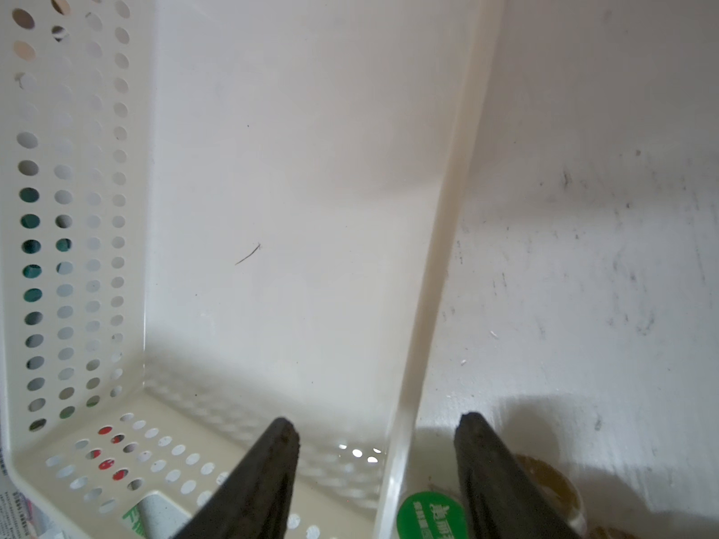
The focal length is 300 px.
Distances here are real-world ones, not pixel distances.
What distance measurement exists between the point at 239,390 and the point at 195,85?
0.654ft

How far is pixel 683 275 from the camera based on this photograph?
4.91 inches

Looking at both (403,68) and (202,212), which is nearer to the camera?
(403,68)

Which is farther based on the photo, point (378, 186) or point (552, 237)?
point (378, 186)

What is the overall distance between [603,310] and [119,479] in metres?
0.308

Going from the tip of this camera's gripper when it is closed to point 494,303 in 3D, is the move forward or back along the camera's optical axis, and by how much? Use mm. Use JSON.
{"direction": "forward", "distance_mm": 57}

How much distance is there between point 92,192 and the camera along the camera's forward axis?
205mm

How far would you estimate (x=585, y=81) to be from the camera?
0.433ft

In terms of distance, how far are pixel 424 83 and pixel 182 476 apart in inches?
11.02

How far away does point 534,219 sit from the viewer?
142 mm

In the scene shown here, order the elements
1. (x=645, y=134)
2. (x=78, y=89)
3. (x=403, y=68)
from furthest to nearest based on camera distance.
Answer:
(x=78, y=89), (x=403, y=68), (x=645, y=134)

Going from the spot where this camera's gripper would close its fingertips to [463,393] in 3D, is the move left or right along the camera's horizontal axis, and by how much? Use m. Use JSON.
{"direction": "right", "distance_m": 0.054}

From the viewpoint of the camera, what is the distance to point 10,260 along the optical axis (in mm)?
180

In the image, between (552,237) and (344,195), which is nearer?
(552,237)

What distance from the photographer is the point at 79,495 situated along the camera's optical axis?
7.90 inches

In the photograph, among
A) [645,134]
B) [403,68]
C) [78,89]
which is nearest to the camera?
[645,134]

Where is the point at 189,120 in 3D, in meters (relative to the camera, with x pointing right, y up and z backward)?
(-0.118, 0.097, -0.212)

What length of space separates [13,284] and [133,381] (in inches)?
4.17

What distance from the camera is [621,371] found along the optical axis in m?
0.137

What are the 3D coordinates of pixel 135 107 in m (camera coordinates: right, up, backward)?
(-0.158, 0.107, -0.214)

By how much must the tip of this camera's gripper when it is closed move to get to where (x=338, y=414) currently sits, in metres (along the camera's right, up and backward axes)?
(-0.015, -0.034, -0.093)

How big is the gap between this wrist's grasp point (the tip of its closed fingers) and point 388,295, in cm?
8.4

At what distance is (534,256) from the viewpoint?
144 millimetres

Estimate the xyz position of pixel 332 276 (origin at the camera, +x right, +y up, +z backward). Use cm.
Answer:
(-1.6, -0.3, -18.4)

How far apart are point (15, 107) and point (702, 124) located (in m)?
0.333

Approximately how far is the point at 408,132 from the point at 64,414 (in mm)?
294

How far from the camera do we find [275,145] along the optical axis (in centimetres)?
19.0
